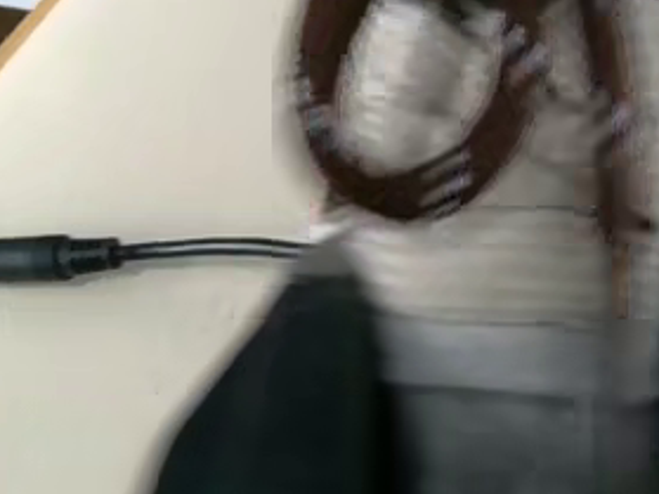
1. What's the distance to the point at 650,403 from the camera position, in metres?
Estimated at 0.07m.
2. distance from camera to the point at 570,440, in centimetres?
Around 7cm.
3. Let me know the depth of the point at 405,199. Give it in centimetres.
7cm or so.
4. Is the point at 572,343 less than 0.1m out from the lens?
Yep.
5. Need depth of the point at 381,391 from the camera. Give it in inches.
Depth: 3in.
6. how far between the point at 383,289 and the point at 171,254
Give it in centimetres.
I'd say 17cm.
